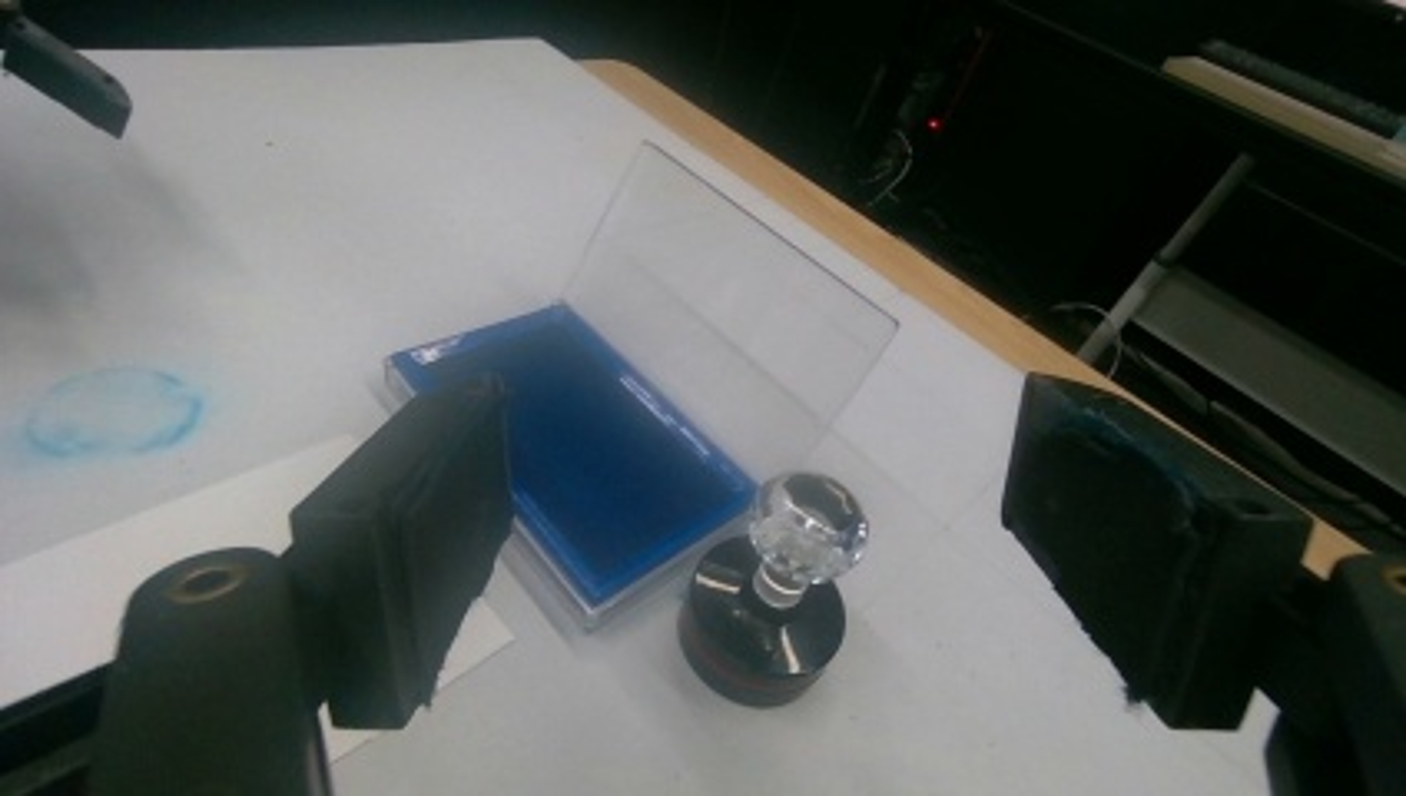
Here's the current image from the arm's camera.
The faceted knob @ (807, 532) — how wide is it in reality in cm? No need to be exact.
3 centimetres
